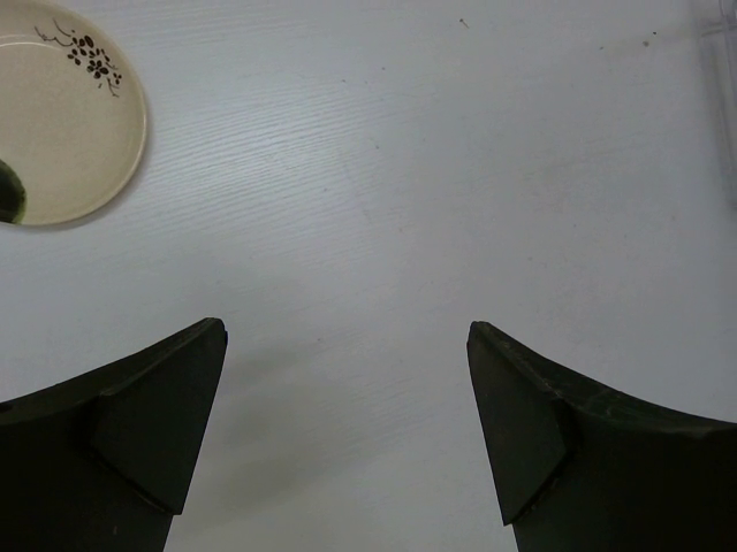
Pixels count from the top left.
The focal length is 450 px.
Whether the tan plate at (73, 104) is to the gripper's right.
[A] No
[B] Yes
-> A
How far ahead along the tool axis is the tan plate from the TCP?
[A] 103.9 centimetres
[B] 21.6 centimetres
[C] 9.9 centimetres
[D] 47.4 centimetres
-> B
